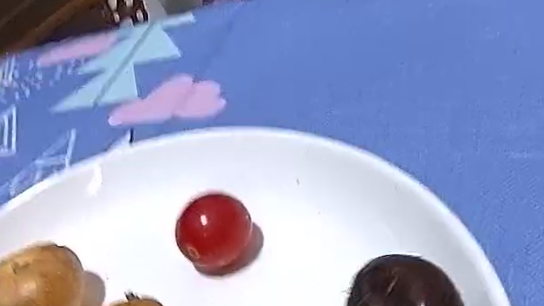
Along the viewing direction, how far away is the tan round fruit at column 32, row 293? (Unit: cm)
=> The depth is 18.3 cm.
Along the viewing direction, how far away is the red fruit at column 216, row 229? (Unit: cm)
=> The depth is 20.2 cm.
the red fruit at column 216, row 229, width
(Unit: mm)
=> Just about 29 mm.
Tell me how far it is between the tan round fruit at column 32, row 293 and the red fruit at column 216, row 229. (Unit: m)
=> ~0.077 m
